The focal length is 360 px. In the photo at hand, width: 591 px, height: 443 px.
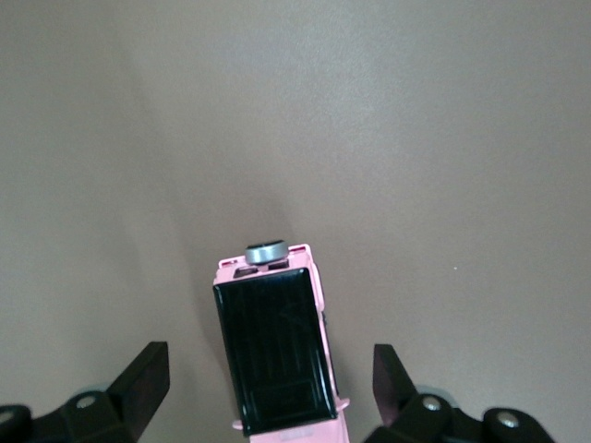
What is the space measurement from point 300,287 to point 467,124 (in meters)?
0.143

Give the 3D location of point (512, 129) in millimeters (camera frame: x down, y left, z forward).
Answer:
(-56, -128, 211)

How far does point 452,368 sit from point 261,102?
0.637 feet

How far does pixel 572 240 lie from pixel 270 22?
0.222 meters

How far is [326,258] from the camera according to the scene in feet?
0.687

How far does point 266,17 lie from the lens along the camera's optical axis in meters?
0.204

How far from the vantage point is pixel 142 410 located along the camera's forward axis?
0.125m

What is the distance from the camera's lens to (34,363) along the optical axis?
20.4cm

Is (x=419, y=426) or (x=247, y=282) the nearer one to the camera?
(x=419, y=426)

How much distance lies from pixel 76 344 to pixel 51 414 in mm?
112

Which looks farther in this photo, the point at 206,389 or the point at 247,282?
the point at 206,389

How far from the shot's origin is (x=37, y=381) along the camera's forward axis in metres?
0.204

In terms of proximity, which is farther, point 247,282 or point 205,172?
point 205,172

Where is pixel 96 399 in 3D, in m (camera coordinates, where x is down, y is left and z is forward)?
(0.054, 0.061, 0.108)

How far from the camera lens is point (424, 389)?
0.700 feet

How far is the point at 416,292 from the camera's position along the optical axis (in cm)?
21.2

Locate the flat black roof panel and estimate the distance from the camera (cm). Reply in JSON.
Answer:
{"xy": [277, 347], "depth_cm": 15.6}

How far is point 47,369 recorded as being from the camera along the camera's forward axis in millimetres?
204
